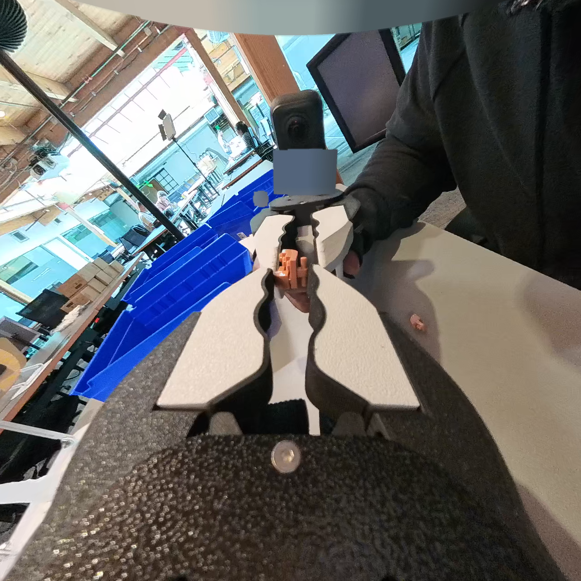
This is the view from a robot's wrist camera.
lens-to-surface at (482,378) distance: 17.9 centimeters
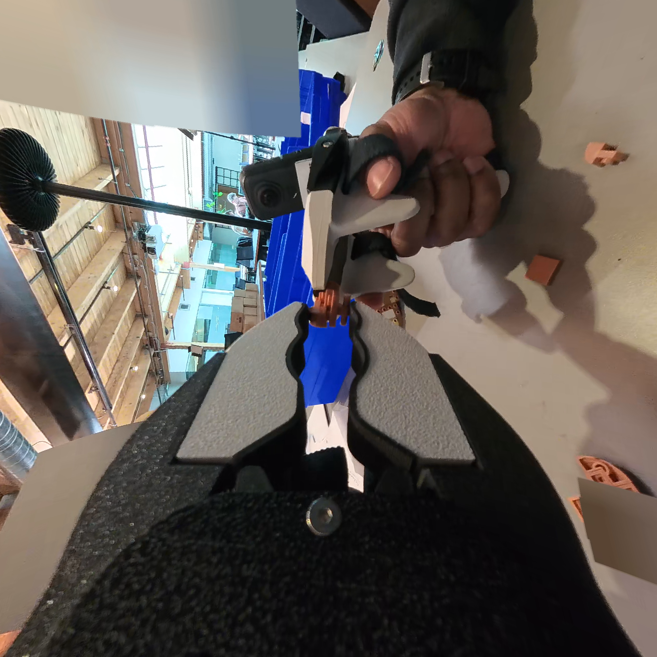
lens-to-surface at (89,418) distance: 325.2 centimeters
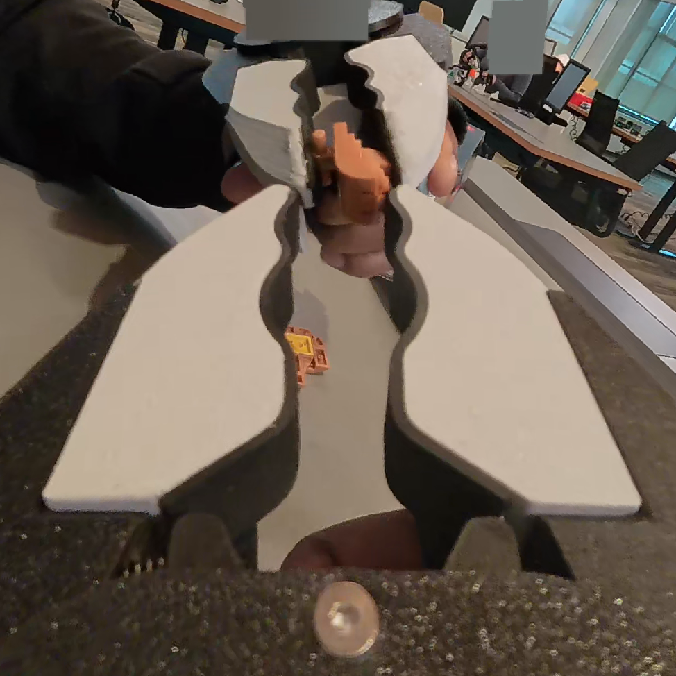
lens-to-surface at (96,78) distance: 30.8 centimeters
